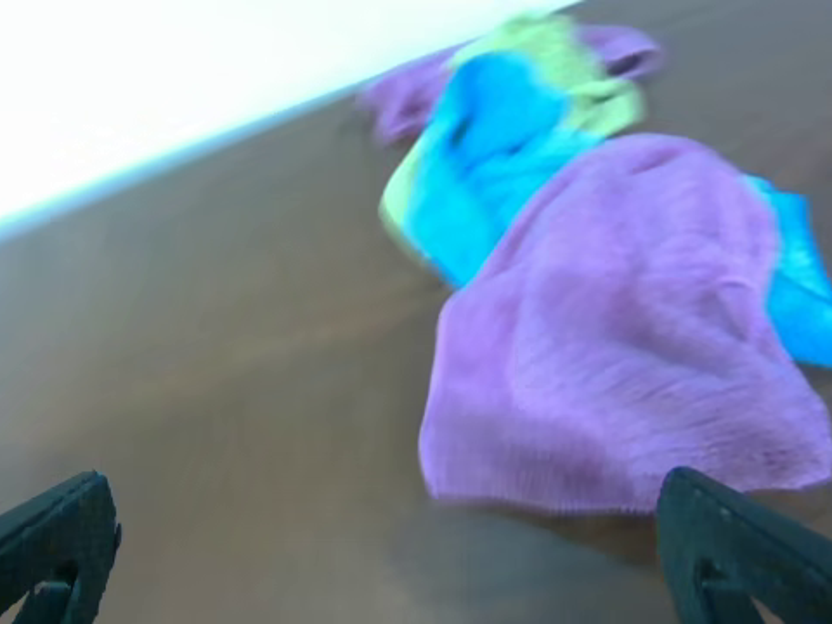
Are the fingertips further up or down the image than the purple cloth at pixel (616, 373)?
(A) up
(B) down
B
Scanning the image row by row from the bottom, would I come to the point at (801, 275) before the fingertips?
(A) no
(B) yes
A
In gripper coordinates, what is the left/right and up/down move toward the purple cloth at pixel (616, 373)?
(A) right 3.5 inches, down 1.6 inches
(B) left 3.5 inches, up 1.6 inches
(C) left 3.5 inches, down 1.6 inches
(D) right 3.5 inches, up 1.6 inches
A
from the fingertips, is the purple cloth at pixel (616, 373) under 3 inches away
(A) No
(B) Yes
A
